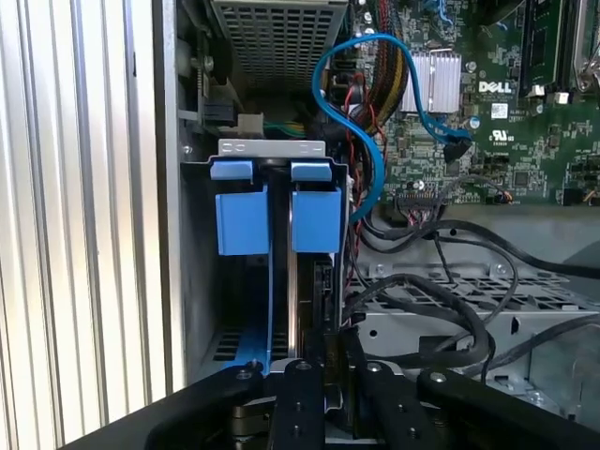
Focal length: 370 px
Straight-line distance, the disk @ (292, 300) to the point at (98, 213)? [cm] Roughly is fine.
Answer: 22 cm
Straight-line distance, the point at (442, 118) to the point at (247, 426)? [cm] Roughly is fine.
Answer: 27 cm
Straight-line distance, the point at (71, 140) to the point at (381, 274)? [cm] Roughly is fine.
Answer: 28 cm
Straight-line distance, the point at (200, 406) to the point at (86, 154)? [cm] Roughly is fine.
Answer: 27 cm
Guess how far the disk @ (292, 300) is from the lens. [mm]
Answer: 170 mm
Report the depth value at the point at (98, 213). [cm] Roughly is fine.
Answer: 30 cm
